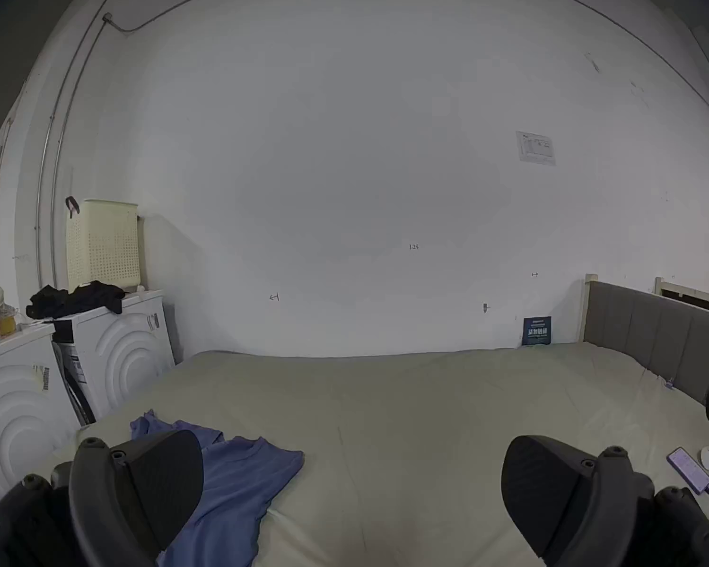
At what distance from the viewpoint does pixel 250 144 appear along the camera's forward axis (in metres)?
1.13

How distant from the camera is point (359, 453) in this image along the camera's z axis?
515 mm

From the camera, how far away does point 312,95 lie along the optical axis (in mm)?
1086

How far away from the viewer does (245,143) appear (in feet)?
3.72

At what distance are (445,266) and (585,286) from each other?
788 millimetres

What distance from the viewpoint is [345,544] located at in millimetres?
284

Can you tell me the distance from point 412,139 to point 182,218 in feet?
3.91

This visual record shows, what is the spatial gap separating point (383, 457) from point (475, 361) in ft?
2.09

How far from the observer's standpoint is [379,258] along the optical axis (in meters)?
1.15

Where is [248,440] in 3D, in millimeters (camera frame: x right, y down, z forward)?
(-257, 370, 532)

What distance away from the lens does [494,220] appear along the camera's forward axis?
1.10 m

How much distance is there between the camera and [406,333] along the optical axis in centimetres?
117.6

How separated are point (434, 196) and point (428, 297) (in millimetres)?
446

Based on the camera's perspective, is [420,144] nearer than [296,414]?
No

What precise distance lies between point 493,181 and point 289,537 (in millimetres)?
1396

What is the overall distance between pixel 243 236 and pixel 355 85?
0.90 metres

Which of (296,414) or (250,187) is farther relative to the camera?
(250,187)

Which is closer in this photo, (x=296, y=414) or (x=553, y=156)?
(x=296, y=414)

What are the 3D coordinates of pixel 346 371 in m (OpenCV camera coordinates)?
(-0.031, 0.330, 0.972)

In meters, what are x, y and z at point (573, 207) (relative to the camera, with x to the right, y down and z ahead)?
(1.111, -0.419, 1.045)

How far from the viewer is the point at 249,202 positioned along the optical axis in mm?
1166
